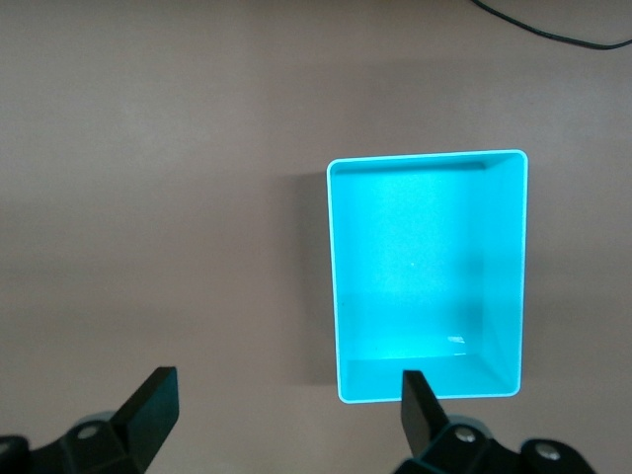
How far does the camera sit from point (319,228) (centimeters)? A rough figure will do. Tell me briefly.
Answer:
Point (319,228) is at a depth of 57 centimeters.
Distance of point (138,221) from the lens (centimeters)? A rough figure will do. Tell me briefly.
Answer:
The camera is separated from point (138,221) by 58 centimeters.
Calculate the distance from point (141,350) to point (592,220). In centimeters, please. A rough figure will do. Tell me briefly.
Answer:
The 3D distance between point (141,350) and point (592,220) comes to 72 centimeters.
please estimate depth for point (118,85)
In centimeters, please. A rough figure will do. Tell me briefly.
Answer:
The camera is separated from point (118,85) by 55 centimeters.
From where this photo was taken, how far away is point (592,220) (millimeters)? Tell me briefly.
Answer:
Point (592,220) appears at a camera distance of 564 millimeters.
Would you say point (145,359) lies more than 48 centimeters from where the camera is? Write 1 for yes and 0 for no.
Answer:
1
